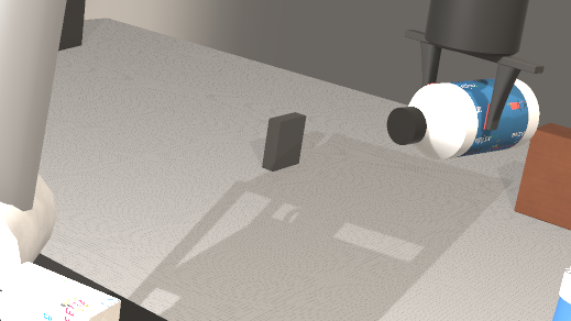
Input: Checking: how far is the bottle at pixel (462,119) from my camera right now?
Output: 76.6 cm
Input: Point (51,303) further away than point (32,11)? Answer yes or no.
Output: No
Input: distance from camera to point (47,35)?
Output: 77.7 cm
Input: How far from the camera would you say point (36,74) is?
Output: 78.3 cm
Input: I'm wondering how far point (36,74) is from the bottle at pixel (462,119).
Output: 34.9 cm
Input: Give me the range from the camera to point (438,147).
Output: 77.5 cm
